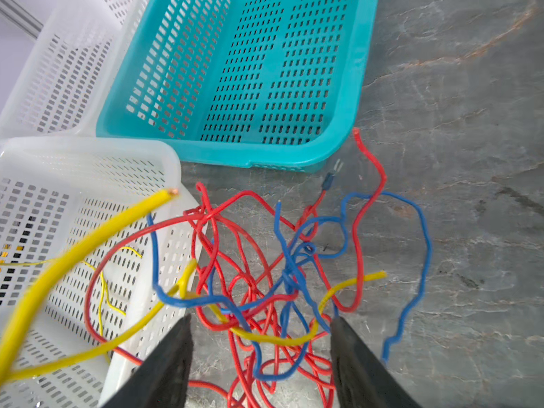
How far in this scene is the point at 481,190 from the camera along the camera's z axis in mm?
200

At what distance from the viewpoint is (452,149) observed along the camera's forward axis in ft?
0.706

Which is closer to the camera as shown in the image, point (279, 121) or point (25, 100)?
point (279, 121)

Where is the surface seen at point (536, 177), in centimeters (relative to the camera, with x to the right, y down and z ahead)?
(20.4, -1.9, 19.1)

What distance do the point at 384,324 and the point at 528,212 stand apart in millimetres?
134

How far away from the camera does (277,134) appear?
0.916ft

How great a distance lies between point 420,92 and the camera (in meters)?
0.239

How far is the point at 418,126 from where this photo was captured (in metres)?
0.230

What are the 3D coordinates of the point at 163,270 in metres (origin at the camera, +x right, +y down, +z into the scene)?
(-0.091, 0.052, 0.194)

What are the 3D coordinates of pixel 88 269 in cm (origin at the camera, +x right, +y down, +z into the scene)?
(-26.3, 8.8, 32.4)

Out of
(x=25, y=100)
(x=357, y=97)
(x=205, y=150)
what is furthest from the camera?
(x=25, y=100)

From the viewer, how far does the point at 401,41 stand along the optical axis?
0.855 feet

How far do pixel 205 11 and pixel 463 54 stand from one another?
0.324 meters

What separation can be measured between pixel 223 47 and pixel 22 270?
437 millimetres

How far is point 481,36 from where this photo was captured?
0.233 metres

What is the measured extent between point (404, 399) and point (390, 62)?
11.45 inches

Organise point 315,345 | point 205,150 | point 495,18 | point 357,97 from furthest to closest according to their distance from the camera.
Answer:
point 495,18 → point 315,345 → point 205,150 → point 357,97

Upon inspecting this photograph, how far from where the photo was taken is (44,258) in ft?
1.144

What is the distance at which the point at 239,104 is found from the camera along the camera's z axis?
0.317m

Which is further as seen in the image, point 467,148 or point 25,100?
point 25,100

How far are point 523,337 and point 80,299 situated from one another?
0.463m

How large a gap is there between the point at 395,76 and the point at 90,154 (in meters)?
0.332

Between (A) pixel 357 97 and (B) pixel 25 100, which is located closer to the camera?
(A) pixel 357 97
